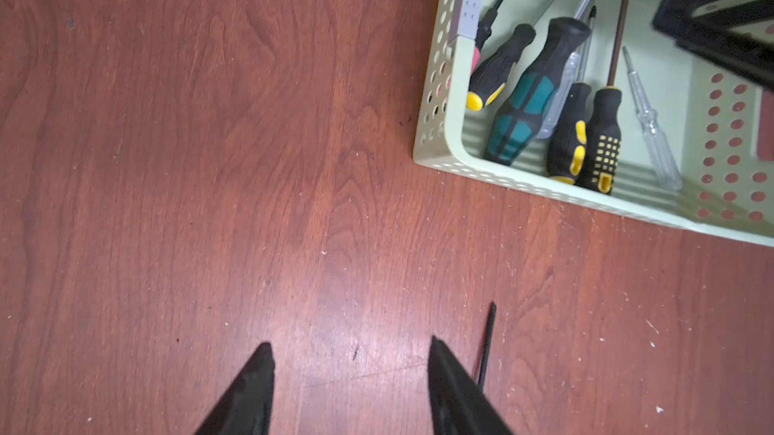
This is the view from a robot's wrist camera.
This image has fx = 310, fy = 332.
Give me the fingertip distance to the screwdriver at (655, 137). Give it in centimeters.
around 35.4 cm
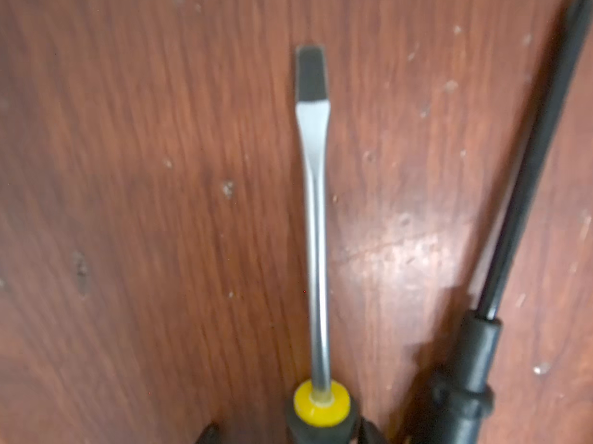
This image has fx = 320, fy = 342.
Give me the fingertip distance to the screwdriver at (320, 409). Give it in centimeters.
around 1.6 cm
